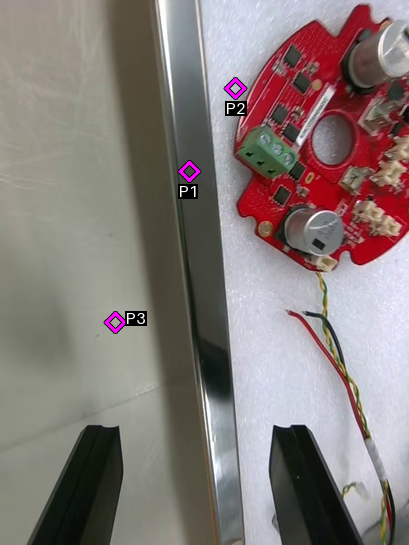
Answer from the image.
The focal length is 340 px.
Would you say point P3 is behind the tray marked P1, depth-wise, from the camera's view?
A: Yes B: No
A
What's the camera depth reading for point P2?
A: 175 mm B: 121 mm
B
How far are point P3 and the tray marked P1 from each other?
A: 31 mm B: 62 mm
B
